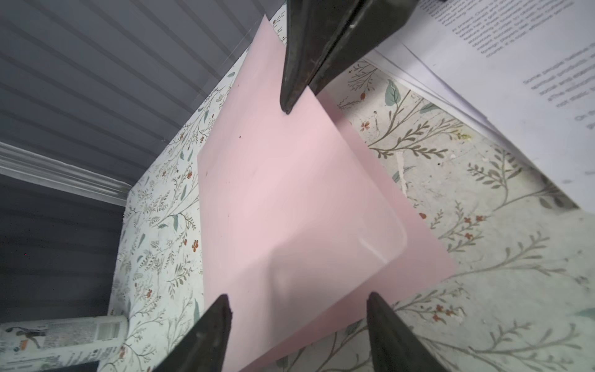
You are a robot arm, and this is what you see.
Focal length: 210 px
In the gripper frame, the vertical correction needed to align with the printed page at (x=511, y=52) is 102 millimetres up.
To center on the printed page at (x=511, y=52), the arm must translate right.
In camera coordinates, the printed page at (x=511, y=52) has a depth of 159 millimetres.
